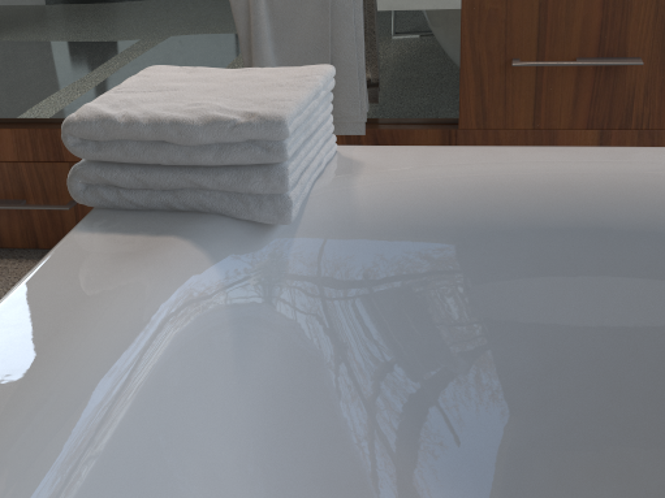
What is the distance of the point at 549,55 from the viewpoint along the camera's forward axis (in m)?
2.49

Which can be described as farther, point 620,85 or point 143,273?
point 620,85

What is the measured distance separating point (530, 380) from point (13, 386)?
78 centimetres

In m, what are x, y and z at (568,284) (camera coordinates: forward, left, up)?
(1.56, -0.31, -0.05)

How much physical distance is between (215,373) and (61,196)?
1582mm

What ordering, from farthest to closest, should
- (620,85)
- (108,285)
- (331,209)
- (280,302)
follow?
(620,85)
(331,209)
(280,302)
(108,285)

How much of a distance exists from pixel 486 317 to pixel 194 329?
46cm

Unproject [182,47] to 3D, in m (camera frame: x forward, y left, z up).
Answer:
(2.65, 0.34, 0.46)

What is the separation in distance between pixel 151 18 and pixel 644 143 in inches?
44.1

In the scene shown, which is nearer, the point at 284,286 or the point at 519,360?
the point at 284,286

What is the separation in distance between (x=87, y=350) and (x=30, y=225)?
1.78 metres

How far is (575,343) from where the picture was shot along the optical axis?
157 centimetres

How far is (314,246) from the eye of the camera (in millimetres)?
1503

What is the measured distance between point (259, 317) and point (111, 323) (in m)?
0.28

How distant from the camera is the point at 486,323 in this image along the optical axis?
61.9 inches

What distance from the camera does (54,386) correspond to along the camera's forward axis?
1.03m

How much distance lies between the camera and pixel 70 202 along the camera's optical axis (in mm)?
2753

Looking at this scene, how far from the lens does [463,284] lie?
61.4 inches

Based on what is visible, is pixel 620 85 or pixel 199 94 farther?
pixel 620 85

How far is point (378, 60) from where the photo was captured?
2.59 m

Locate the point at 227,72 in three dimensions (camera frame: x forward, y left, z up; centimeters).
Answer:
(168, 15, 25)

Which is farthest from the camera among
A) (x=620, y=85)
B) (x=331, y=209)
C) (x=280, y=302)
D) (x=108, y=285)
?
(x=620, y=85)

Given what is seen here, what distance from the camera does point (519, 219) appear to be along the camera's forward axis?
1.57 m
